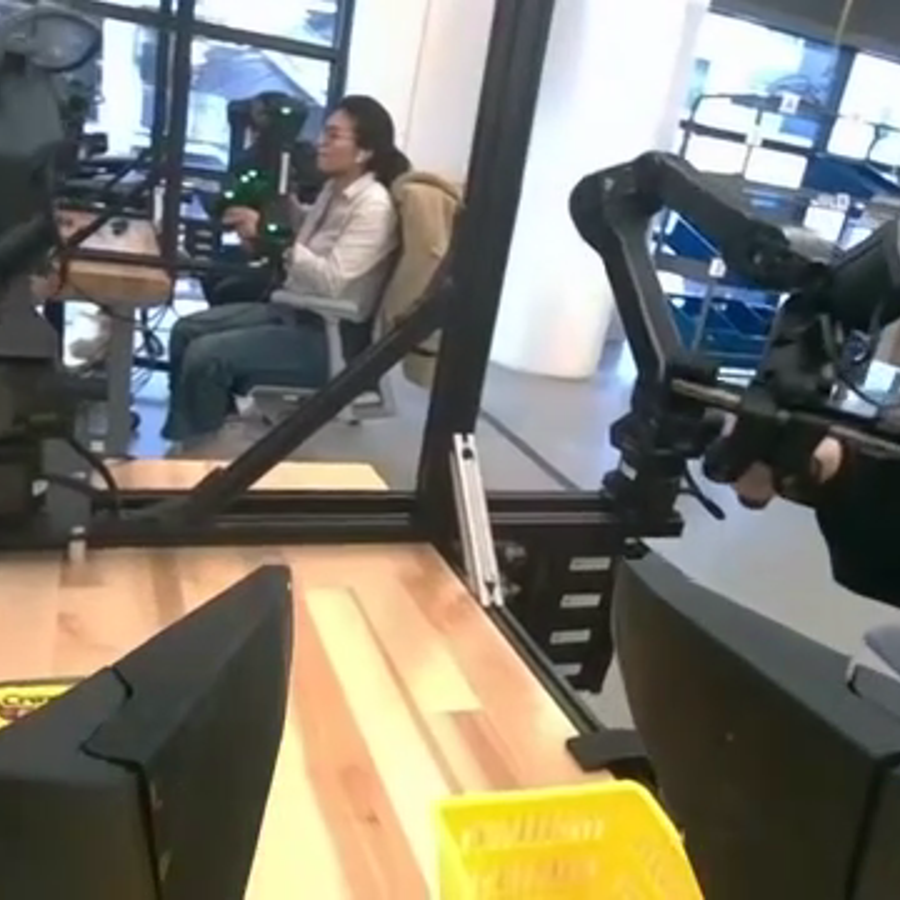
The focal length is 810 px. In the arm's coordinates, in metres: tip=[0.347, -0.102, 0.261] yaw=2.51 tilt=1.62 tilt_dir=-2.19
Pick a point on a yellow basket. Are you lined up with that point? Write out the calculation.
Yellow basket: pixel (553, 841)
Where the gripper would land, going straight down: below the image
Offset right in the image ≈ 0.098 m
Offset up in the image ≈ 0.219 m
Image right, in the arm's axes = (cos(yaw), sin(yaw)) = (cos(2.51), sin(2.51)) = (-0.807, 0.590)
Image up, in the arm's axes = (-sin(yaw), cos(yaw)) = (-0.590, -0.807)
Move = offset right · image right + offset up · image up = 0.098 · (-0.807, 0.590) + 0.219 · (-0.590, -0.807) = (-0.208, -0.119) m
Goal = tip + move = (0.347, -0.102) + (-0.208, -0.119) = (0.139, -0.221) m
Distance to move = √((-0.208)² + (-0.119)²) = 0.240 m
Lined up (within 0.02 m)? 0.240 ≥ 0.02, so no
